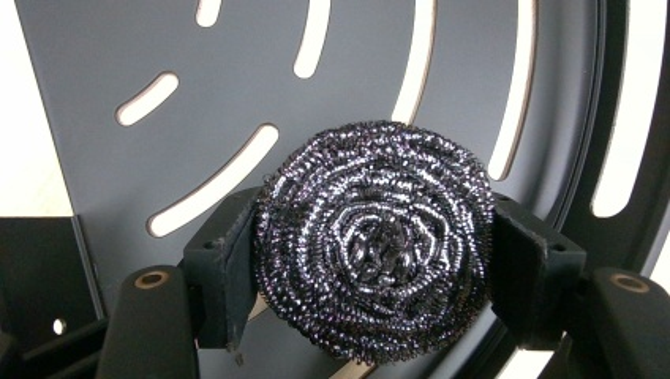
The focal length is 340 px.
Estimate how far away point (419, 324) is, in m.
0.075
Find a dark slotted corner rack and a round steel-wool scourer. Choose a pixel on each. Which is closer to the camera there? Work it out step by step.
Dark slotted corner rack: pixel (103, 43), depth ≈ 12.5 cm
Round steel-wool scourer: pixel (375, 217), depth ≈ 7.4 cm
Comparison: 7.4 < 12.5
Closer to the camera: round steel-wool scourer
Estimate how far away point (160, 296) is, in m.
0.062
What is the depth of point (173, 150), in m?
0.124
